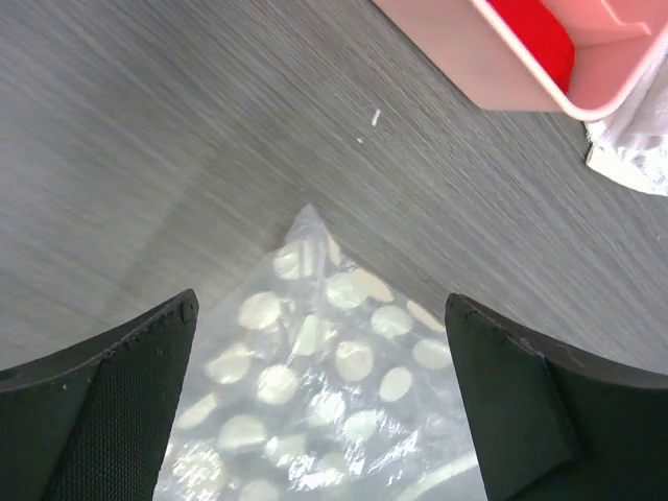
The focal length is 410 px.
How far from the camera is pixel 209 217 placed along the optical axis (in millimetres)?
244

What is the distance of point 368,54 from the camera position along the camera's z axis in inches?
9.80

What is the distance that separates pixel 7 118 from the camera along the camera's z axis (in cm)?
20.3

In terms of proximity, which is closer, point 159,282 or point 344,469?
point 159,282

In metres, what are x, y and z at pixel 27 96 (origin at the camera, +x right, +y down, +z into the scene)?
(-0.154, -0.078, 0.203)

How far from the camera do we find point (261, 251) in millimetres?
259

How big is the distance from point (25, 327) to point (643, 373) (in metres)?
0.28

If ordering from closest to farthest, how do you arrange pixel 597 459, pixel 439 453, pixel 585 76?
pixel 597 459 < pixel 585 76 < pixel 439 453

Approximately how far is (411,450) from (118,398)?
299 mm

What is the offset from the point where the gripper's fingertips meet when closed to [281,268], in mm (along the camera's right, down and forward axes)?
(-31, -8, 116)

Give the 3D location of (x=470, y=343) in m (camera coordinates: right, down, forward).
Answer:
(0.042, 0.028, 0.126)

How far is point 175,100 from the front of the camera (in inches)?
8.80

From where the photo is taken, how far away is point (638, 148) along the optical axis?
0.28 m

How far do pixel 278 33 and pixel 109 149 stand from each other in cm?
11.3

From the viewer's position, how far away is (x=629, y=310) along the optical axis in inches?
14.85

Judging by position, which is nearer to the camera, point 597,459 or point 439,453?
point 597,459

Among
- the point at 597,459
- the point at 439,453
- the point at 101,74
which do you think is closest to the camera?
the point at 597,459

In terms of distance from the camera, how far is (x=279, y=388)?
0.29 m

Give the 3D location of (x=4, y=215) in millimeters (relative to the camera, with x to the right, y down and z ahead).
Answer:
(-173, -19, 212)

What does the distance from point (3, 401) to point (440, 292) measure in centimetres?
28.0

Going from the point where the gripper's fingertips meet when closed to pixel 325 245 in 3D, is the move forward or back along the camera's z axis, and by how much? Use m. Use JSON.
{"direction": "forward", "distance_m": 0.122}

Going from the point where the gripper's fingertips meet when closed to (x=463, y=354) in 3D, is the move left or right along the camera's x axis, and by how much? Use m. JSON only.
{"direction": "right", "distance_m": 0.045}

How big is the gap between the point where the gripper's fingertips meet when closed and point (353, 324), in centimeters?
14.7

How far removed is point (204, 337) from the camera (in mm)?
261

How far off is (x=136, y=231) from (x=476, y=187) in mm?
227

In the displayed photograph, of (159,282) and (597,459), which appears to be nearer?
(597,459)

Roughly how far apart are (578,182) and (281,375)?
273mm
